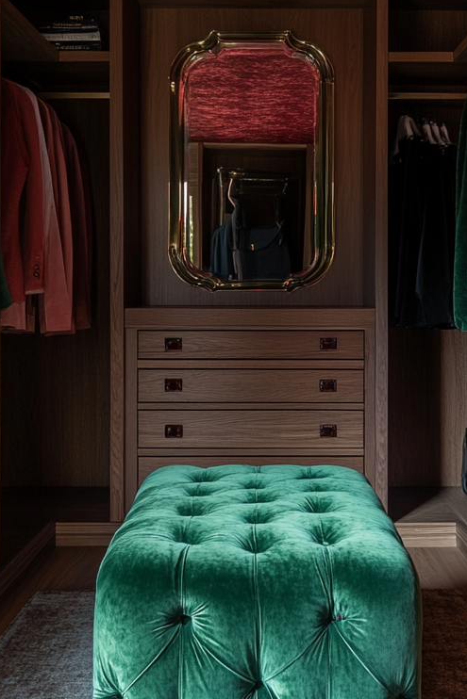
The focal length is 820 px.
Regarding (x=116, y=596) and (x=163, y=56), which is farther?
(x=163, y=56)

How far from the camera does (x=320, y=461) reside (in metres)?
3.22

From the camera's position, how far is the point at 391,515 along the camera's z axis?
3.21 m

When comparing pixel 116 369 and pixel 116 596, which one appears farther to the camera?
pixel 116 369

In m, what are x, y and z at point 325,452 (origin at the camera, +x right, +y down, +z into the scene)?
(0.36, 0.39, 3.22)

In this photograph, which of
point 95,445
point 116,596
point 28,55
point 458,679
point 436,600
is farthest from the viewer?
point 95,445

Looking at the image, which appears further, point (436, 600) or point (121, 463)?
point (121, 463)

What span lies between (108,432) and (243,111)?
60.9 inches

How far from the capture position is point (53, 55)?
10.3 ft

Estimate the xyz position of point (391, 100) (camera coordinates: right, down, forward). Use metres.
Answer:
(0.68, -1.08, 3.40)

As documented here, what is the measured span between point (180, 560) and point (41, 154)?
5.85 ft

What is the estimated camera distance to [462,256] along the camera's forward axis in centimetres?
284

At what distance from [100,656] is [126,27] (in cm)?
253

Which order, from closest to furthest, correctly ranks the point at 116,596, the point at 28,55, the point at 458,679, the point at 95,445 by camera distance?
the point at 116,596, the point at 458,679, the point at 28,55, the point at 95,445

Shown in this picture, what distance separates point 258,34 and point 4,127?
4.43 ft

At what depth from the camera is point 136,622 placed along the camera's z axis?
1516mm

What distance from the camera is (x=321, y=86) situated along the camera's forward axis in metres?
3.50

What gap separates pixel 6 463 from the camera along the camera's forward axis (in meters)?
3.78

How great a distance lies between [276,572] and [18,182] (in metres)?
1.74

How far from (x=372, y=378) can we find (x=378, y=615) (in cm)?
173

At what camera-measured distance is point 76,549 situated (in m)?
3.20

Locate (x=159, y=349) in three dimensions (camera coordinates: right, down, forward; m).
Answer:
(-0.29, -0.01, 3.23)

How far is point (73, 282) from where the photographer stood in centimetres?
329
